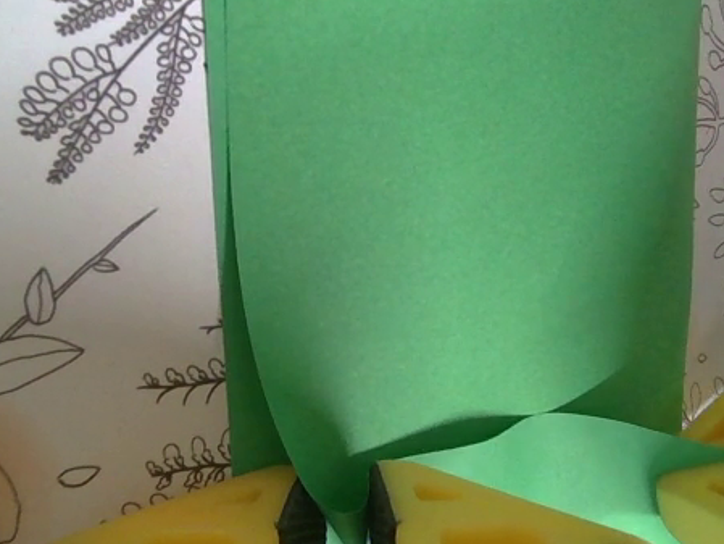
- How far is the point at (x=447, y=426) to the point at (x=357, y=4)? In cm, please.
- Around 6.6 cm, point to point.
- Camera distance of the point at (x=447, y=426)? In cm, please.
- Roughly 10.4 cm from the viewpoint.
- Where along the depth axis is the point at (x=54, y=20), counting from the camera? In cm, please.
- Roughly 6.6 cm from the viewpoint.
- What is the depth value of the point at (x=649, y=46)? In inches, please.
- Depth: 4.5 in.
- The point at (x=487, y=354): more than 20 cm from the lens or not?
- no
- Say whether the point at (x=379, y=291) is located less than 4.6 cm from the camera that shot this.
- no
